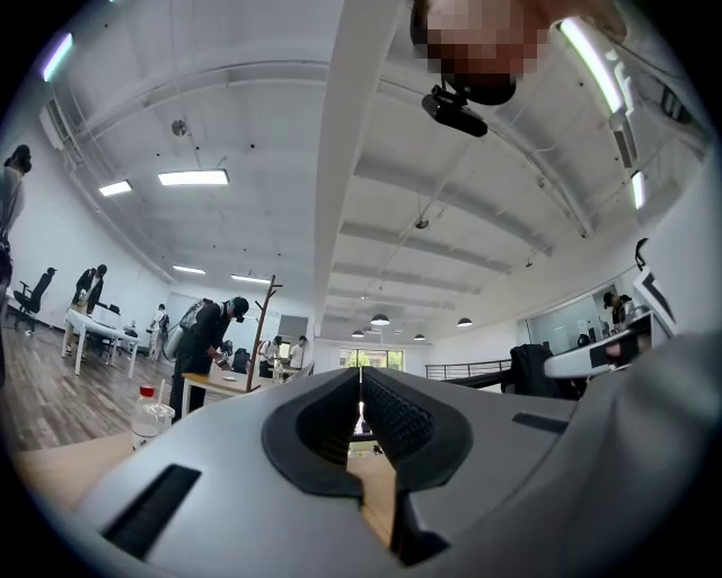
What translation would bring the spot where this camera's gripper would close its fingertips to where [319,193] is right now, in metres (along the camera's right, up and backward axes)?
(-0.288, 0.695, -0.972)

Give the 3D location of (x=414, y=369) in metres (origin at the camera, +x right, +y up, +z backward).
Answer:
(2.119, -3.272, -6.122)

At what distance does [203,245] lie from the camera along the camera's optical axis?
4032mm

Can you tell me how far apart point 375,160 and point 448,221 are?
201.5cm

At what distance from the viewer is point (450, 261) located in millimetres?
4500

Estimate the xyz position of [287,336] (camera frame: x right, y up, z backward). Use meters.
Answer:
(-2.312, -1.608, -5.036)

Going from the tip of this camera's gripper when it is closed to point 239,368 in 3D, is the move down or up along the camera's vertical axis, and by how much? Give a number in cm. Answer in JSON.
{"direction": "down", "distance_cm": 234.7}

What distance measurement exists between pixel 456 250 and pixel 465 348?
13.084 ft

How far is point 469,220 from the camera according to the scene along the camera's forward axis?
3.139 metres

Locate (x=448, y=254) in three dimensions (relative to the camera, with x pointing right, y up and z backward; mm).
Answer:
(2266, 815, -4075)

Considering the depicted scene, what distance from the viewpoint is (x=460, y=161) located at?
6.613ft

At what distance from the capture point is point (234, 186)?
2.499 meters

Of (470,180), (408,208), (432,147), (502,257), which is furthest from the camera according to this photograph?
(502,257)

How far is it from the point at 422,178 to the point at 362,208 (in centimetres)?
123.0

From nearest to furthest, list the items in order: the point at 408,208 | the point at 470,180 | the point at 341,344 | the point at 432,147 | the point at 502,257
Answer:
the point at 432,147 → the point at 470,180 → the point at 408,208 → the point at 502,257 → the point at 341,344

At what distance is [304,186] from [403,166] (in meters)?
1.689

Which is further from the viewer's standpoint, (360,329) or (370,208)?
(360,329)

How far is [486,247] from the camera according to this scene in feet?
12.695

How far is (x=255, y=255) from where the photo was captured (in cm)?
457.9

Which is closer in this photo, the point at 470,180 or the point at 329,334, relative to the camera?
the point at 470,180

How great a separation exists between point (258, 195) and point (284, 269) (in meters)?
2.826

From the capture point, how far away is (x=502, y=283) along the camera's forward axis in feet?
16.490

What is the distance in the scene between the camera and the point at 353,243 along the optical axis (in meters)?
4.064

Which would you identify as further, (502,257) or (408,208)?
(502,257)

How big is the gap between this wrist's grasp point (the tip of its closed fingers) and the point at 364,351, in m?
6.536

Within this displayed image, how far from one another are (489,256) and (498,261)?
0.544 meters

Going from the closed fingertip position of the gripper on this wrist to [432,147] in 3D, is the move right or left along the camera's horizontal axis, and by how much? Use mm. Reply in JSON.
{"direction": "right", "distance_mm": 1009}
